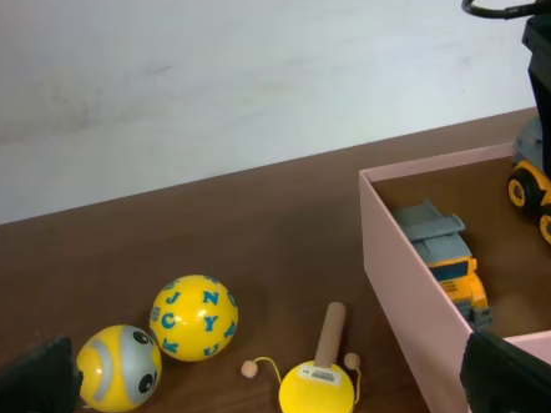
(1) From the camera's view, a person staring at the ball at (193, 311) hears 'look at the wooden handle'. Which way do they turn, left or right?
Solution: Right.
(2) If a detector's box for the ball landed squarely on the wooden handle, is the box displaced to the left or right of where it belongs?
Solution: Right.
